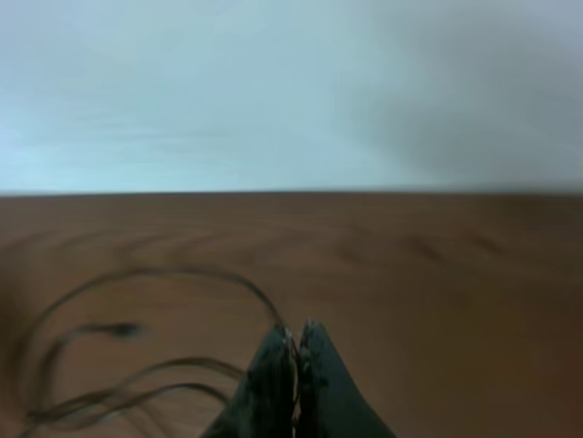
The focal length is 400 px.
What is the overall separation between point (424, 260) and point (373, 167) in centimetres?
13.7

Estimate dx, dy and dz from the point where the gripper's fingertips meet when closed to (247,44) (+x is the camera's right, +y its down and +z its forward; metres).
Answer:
(-0.040, -0.195, 0.266)

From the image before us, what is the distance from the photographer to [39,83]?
0.424m

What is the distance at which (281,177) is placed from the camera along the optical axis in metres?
0.559

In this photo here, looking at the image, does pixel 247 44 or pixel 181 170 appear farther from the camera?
pixel 181 170

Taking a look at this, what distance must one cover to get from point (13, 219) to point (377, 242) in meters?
0.612

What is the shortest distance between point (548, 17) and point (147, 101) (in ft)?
1.276

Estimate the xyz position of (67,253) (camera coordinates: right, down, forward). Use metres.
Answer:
(-0.356, 0.055, 0.619)

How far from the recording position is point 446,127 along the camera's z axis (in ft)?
1.454

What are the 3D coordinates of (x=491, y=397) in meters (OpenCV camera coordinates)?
(0.217, 0.193, 0.427)

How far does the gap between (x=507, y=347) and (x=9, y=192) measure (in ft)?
2.604

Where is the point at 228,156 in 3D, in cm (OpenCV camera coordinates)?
(-8.3, -8.3, 52.1)

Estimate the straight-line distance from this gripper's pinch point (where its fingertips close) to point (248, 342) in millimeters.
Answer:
430

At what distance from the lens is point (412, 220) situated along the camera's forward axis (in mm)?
530

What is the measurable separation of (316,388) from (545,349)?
478mm

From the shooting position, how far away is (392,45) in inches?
13.79

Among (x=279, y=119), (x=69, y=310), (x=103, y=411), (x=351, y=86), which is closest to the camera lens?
(x=351, y=86)

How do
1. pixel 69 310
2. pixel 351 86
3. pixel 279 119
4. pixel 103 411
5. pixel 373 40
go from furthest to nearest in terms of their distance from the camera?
pixel 69 310 → pixel 103 411 → pixel 279 119 → pixel 351 86 → pixel 373 40

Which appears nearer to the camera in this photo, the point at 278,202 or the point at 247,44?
the point at 247,44

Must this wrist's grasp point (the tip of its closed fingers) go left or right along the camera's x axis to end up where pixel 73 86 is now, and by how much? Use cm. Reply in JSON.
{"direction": "left", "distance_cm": 23.8}

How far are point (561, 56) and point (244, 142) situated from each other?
33.6cm

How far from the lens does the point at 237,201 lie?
0.598 meters

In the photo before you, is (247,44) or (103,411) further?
(103,411)

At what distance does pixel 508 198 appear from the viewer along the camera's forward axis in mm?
517

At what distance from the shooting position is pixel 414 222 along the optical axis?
529 millimetres

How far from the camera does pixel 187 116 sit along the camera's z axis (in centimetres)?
45.6

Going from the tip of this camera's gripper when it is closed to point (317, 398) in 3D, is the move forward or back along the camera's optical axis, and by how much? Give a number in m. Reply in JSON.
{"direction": "back", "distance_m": 0.033}
